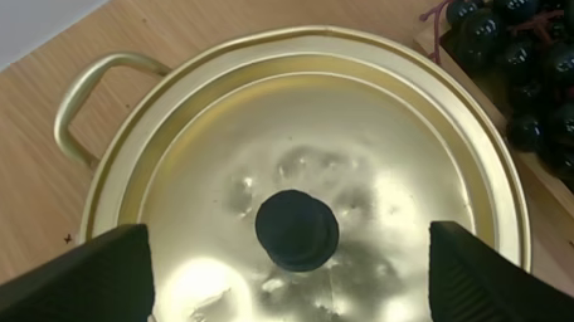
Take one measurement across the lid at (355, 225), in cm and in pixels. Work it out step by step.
Actual size ≈ 17.1 cm
Opposite edges: (81, 225), (529, 225)
Apparent size = 529 − 81 = 448 px
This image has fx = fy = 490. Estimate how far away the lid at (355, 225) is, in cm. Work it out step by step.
Depth = focal length × actual size / apparent size = 490 × 17.1 / 448 = 18.7 cm
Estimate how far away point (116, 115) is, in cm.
28.2
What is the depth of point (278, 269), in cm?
17.8
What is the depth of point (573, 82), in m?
0.215
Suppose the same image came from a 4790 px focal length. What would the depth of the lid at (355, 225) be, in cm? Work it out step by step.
Depth = focal length × actual size / apparent size = 4790 × 17.1 / 448 = 182.8 cm
